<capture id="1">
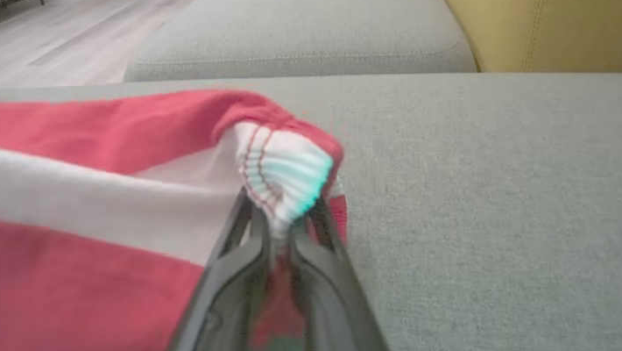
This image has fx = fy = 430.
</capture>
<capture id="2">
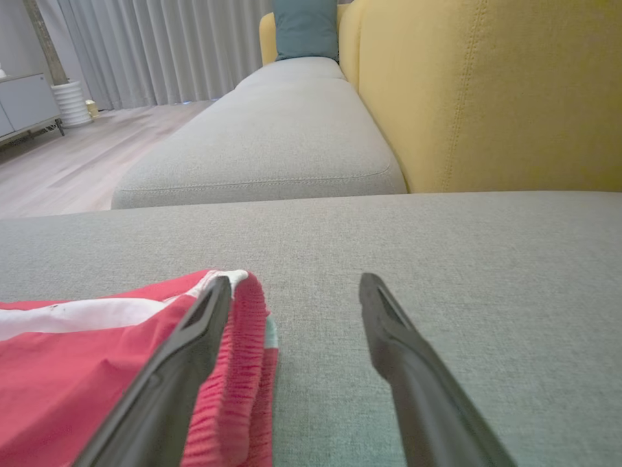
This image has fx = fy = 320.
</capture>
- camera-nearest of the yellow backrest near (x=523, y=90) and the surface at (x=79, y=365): The surface at (x=79, y=365).
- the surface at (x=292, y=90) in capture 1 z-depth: 0.415 m.
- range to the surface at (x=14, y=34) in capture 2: 2.574 m.
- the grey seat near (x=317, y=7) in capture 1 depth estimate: 0.714 m.
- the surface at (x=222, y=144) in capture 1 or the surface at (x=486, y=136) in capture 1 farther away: The surface at (x=486, y=136) in capture 1.
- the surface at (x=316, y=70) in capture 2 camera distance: 1.713 m.
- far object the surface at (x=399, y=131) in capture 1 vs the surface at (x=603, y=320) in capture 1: The surface at (x=399, y=131) in capture 1.
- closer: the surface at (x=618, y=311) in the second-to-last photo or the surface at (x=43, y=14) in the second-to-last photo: The surface at (x=618, y=311) in the second-to-last photo.
